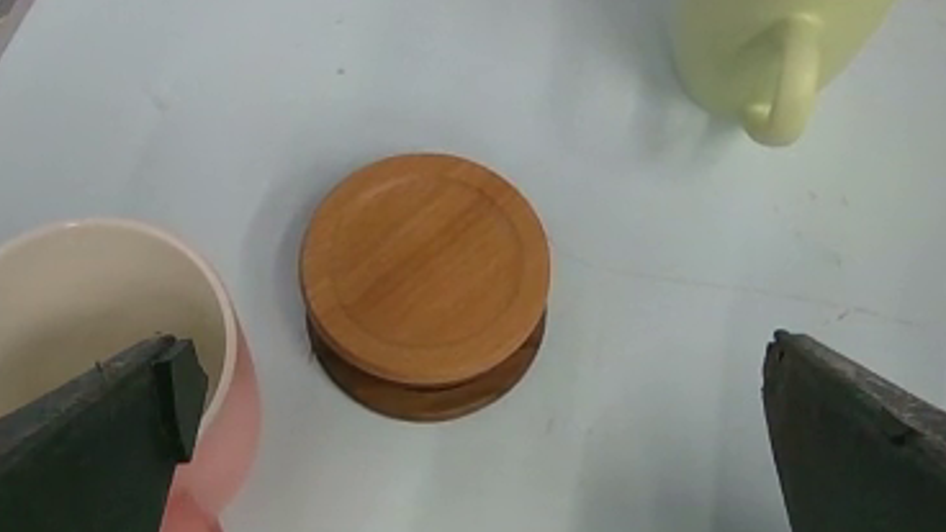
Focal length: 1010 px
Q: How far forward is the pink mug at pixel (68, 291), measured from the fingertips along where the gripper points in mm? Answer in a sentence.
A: It's 96 millimeters.
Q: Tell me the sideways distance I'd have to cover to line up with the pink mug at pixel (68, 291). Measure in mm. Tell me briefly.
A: Looks like 120 millimeters left.
